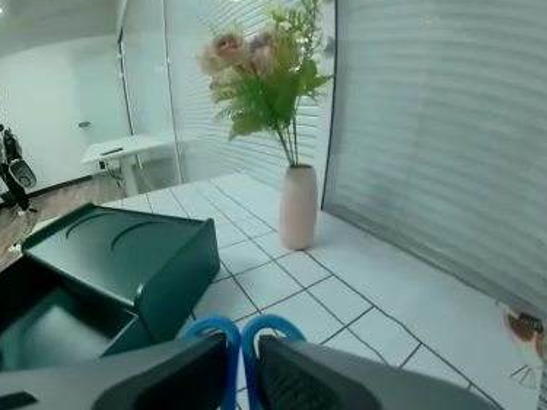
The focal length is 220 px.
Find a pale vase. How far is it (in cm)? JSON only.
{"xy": [299, 184], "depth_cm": 28.7}
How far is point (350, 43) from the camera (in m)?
0.305
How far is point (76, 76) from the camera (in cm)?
276.5
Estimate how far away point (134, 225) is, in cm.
27.6
